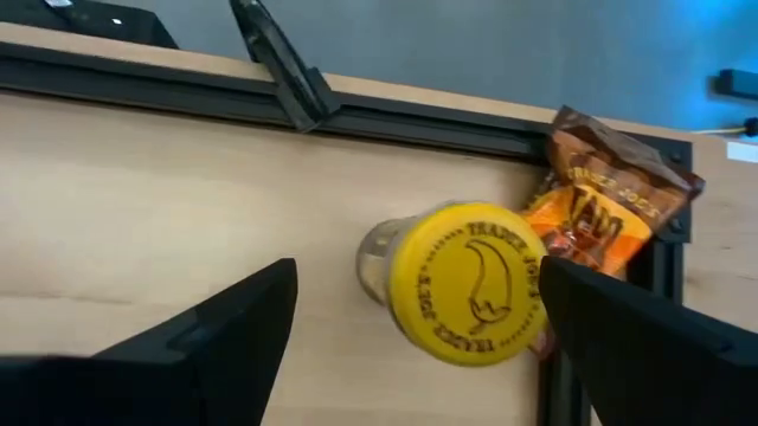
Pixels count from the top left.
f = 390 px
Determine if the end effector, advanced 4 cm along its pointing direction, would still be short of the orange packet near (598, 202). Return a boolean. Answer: True
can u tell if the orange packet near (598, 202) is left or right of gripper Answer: right
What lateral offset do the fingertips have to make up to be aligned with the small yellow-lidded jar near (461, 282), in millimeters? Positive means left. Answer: -14
